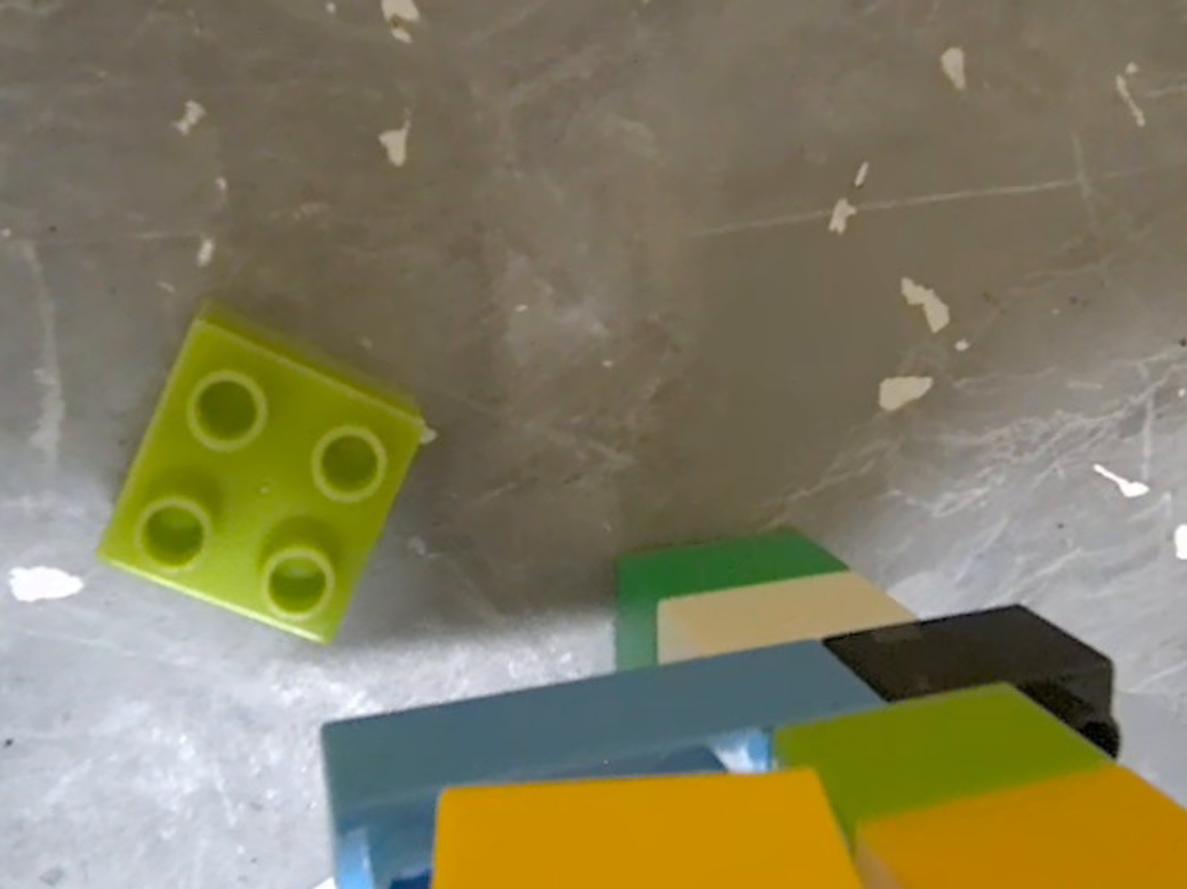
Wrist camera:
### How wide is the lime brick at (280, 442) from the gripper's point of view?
3.1 cm

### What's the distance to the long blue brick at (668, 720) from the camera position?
14.2 cm

